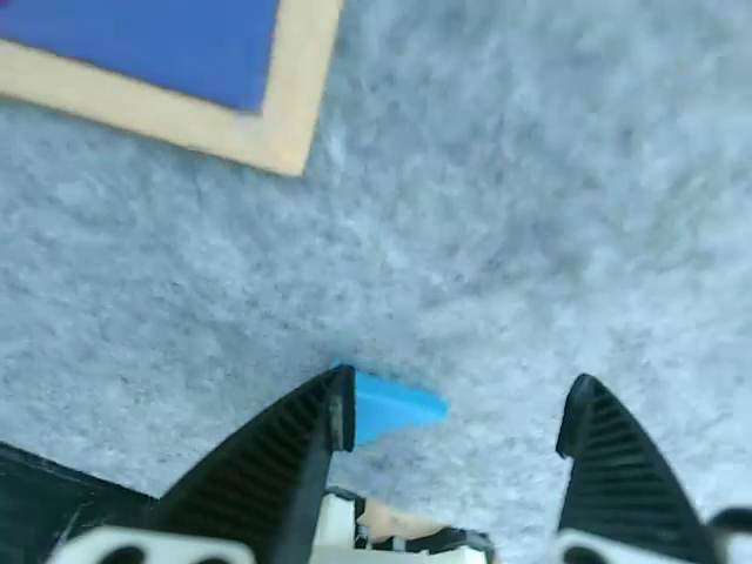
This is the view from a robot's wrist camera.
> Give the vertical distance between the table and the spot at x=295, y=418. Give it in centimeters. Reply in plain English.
Relative to the table, the height of the spot at x=295, y=418 is 3.2 centimeters.
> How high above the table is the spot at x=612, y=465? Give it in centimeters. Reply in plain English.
Measured up from the table, the spot at x=612, y=465 is at 4.4 centimeters.
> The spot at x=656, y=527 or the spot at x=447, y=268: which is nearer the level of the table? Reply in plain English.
Of the spot at x=656, y=527 and the spot at x=447, y=268, the spot at x=447, y=268 is lower.
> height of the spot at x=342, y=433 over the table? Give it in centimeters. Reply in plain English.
Measured up from the table, the spot at x=342, y=433 is at 2.8 centimeters.
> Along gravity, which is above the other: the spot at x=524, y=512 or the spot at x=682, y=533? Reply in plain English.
Of the spot at x=524, y=512 and the spot at x=682, y=533, the spot at x=682, y=533 is higher.
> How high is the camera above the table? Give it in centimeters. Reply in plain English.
The lens's height over the table is 10.3 centimeters.
